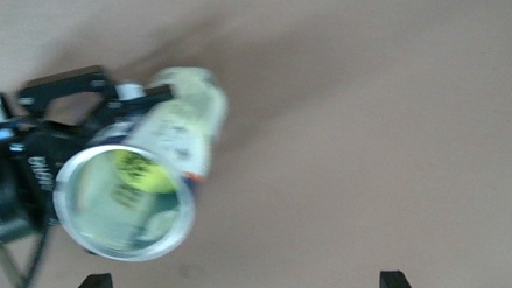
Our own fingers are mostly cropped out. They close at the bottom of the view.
Question: Say whether the arm needs to shift left or right to align with the tennis ball near (138, 173).
Answer: Left.

Question: on the wrist cam picture how far up or down is the tennis ball near (138, 173) from where the fingers aim
Use cm.
Answer: Up: 0.2 cm.

Question: What's the camera depth reading for the tennis ball near (138, 173), in cm?
Answer: Roughly 31.5 cm.

